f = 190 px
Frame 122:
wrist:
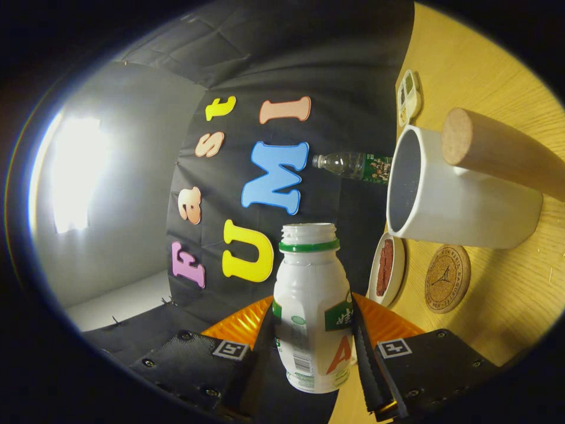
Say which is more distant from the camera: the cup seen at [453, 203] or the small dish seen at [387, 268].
The small dish
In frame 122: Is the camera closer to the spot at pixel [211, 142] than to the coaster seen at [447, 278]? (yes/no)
No
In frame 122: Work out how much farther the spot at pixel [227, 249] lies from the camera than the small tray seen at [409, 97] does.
65.6 cm
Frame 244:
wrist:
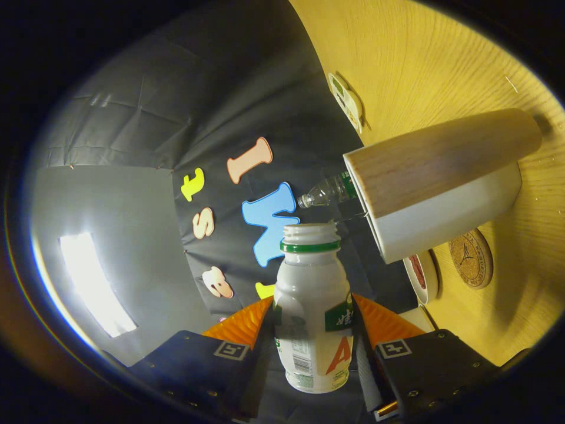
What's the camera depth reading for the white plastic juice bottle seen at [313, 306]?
9.3 cm
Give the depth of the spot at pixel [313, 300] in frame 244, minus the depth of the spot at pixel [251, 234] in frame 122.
-79.8 cm
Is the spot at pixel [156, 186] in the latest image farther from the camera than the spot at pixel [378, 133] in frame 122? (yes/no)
Yes
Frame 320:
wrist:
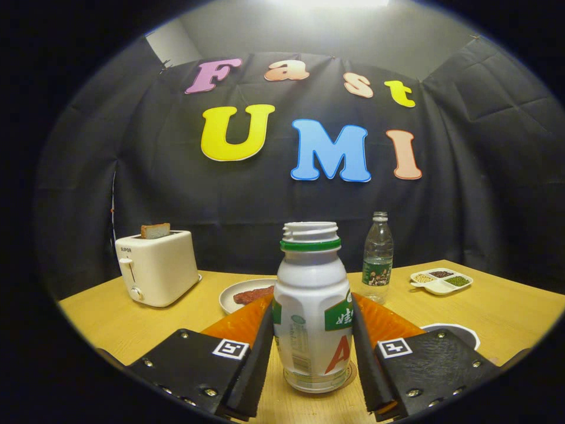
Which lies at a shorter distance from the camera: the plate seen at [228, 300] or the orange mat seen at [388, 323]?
The orange mat
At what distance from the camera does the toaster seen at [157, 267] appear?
30.6 cm
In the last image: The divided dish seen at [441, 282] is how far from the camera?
32.6 cm
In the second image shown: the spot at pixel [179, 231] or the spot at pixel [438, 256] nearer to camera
The spot at pixel [438, 256]
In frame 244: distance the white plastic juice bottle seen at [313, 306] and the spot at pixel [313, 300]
0.4 cm
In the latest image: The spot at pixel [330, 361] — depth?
8.6 cm
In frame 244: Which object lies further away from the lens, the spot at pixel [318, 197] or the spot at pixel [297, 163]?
The spot at pixel [297, 163]
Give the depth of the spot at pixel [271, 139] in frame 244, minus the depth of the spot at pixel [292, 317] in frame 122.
79.8 cm
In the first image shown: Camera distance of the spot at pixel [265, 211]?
86.5 cm
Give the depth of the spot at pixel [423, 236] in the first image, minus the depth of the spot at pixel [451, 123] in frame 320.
-60.0 cm
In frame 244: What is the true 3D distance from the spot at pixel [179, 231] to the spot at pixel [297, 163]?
101.6 cm
